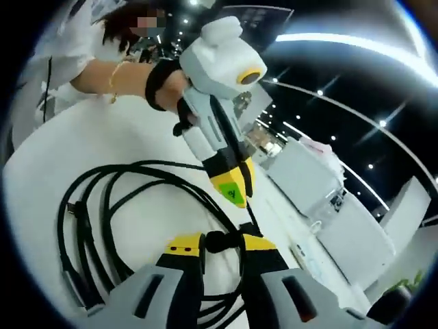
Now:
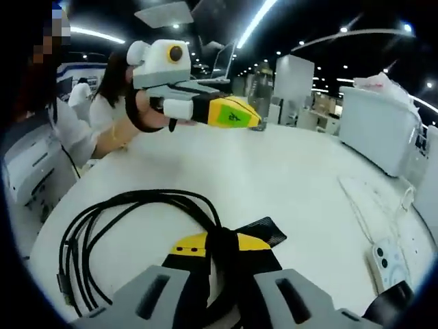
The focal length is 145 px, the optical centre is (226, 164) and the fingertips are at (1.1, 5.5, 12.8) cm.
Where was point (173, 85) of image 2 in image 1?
[215, 100]
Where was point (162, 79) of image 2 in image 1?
[213, 88]
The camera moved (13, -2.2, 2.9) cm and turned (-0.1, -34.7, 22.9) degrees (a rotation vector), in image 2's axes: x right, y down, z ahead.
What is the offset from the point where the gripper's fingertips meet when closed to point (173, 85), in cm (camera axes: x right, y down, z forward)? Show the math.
Same point in image 1: (215, 100)
Lens distortion: large, but it has little effect on this depth
With the camera's turn undone = (215, 100) rotated by (0.1, 34.7, -22.9) degrees = (279, 85)
Shift in x = 279 − 173 = 106 px
Pixels from centre = 279 − 226 = 53 px
Depth = (focal length × move right − pixels from centre × move ahead) / shift = (145 × 13 − 53 × 2.9) / 106 = (1885 − 153.7) / 106 = 1731.3 / 106 = 16.3 cm
Right of the camera ≈ -7.1 cm
Down from the camera ≈ -10.6 cm
Offset = (right, down, depth) − fingertips = (-7.1, -10.6, 16.3) − (1.1, 5.5, 12.8) = (-8.2, -16.1, 3.5) cm
Between the fingers? no
